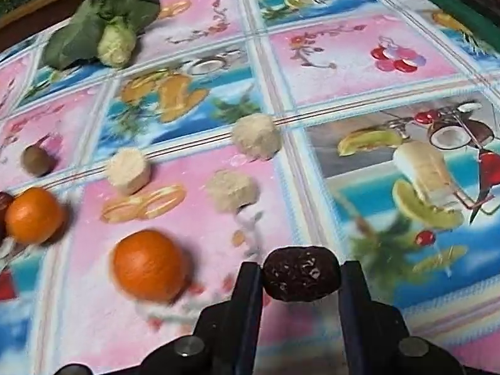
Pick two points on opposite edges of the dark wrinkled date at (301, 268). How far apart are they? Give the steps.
True size: about 1.7 cm
Edge pixels: (301, 246), (301, 301)
Apparent size = 301 - 246 = 55 px
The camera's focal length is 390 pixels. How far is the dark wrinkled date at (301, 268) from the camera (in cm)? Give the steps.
Distance = focal length * true size / apparent size = 390 * 1.7 / 55 = 12.1 cm
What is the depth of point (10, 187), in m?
0.228
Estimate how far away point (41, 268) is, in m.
0.173
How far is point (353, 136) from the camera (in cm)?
21.2
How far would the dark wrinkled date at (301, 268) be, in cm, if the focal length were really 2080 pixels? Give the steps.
Distance = focal length * true size / apparent size = 2080 * 1.7 / 55 = 64.3 cm
